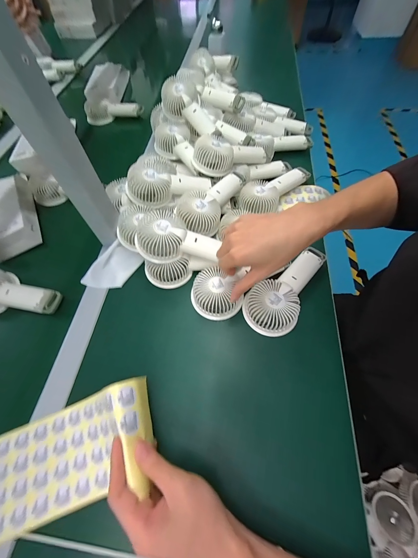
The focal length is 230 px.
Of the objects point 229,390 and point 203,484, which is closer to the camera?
point 203,484

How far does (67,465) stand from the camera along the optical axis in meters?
0.290

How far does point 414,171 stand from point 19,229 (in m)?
0.634

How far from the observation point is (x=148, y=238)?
0.360 meters

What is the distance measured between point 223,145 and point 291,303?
349 mm

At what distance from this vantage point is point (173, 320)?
43.2 cm

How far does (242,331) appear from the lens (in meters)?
0.436

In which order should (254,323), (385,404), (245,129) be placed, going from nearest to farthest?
(385,404) → (254,323) → (245,129)

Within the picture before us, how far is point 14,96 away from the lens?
0.759ft

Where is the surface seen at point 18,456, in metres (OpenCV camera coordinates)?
(-0.251, 0.233, 0.296)

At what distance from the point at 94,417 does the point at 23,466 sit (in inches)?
4.35

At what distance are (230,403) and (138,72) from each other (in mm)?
1761

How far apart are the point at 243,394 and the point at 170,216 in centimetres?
32.1

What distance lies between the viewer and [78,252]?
1.644 feet

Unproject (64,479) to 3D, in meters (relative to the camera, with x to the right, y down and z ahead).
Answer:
(-0.181, 0.252, 0.282)

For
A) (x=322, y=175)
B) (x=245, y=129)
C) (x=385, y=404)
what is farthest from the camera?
(x=322, y=175)

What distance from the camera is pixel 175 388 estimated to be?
1.181 ft

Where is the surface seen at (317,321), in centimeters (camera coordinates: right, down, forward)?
(19.9, 7.7, 41.2)

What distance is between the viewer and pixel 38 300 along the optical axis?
0.381 m

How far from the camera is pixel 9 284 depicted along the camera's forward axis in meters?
0.397

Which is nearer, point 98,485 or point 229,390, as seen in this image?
point 98,485

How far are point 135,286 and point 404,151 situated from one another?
2.144 metres

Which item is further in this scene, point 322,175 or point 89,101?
point 322,175
